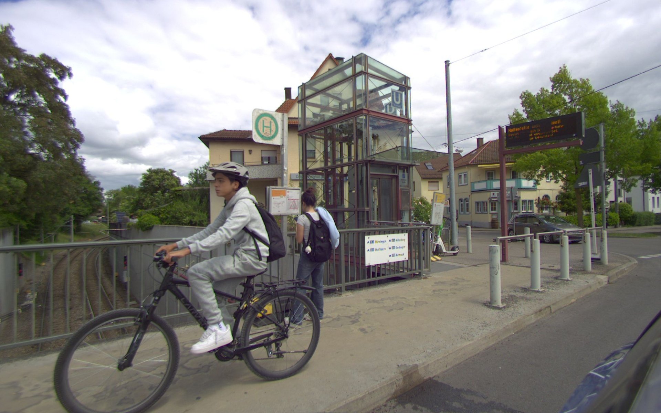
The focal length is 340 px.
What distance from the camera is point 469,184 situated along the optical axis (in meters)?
39.7

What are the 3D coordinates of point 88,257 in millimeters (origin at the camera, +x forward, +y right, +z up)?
(3420, -2380, -530)

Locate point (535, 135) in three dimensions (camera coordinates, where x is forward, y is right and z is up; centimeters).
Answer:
(844, 518, 159)

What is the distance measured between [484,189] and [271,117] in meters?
37.1

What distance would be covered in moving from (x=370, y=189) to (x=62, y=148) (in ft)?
83.5

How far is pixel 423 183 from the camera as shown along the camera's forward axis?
51.9 meters

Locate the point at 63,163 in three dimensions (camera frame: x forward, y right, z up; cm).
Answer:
(2415, -1856, 266)

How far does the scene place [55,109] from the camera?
87.2ft

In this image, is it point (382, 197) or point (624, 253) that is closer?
point (382, 197)

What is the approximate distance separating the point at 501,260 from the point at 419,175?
45.2 meters

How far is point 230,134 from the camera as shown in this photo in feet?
88.4

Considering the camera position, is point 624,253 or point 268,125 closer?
point 268,125

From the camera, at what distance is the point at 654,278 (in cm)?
725

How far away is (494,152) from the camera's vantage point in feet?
129

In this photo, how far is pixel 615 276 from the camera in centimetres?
715

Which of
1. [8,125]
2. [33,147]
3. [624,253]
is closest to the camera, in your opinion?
[624,253]

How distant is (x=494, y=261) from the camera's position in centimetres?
890

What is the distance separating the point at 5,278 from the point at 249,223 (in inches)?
1274

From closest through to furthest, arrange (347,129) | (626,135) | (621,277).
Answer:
1. (621,277)
2. (347,129)
3. (626,135)

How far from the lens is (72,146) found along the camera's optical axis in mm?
26600

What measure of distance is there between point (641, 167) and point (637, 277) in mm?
20233

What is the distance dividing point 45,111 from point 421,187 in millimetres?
44602

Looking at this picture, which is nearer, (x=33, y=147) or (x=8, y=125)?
(x=8, y=125)
